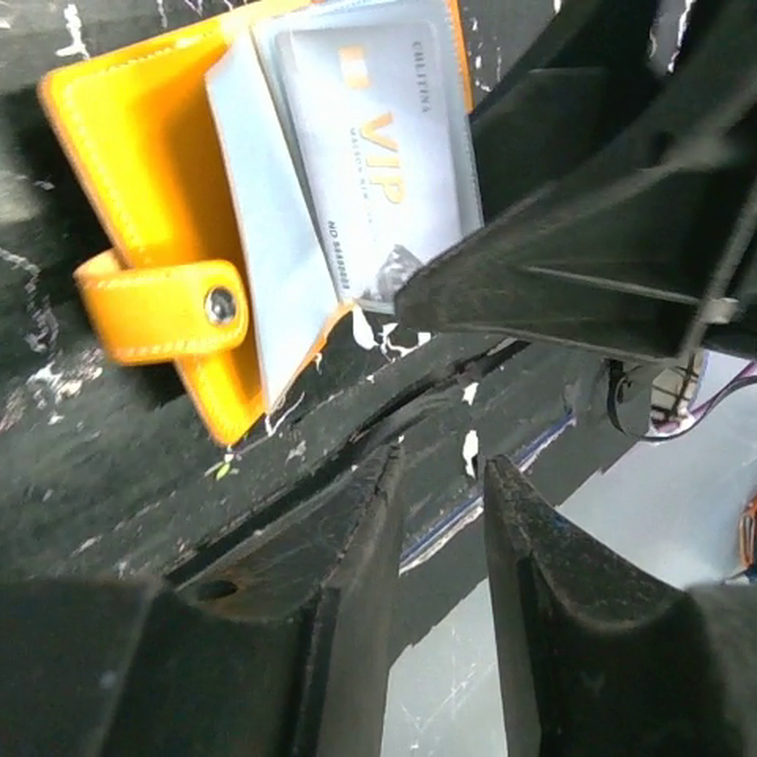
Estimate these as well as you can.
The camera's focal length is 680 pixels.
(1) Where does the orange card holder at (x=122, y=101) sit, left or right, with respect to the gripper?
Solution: left
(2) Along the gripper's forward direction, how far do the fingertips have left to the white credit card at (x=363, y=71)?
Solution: 5 inches
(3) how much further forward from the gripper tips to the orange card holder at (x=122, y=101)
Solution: 3 inches
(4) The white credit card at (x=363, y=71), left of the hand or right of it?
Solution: left
